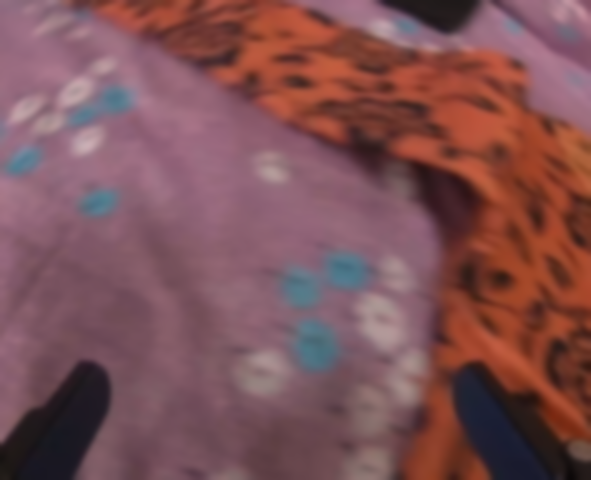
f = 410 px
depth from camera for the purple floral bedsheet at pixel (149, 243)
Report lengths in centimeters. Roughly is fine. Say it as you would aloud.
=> Eighteen centimetres.
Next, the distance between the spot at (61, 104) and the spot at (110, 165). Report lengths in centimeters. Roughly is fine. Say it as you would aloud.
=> Seven centimetres.
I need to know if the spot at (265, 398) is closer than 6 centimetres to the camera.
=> No.
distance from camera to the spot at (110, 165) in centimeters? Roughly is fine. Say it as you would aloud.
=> Twenty centimetres.
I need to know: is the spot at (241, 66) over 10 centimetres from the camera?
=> Yes.
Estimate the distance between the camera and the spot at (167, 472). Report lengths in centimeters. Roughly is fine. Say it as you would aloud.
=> Thirteen centimetres.
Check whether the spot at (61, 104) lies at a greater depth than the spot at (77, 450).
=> Yes.
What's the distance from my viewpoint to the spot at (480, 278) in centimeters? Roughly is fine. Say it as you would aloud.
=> Twenty centimetres.
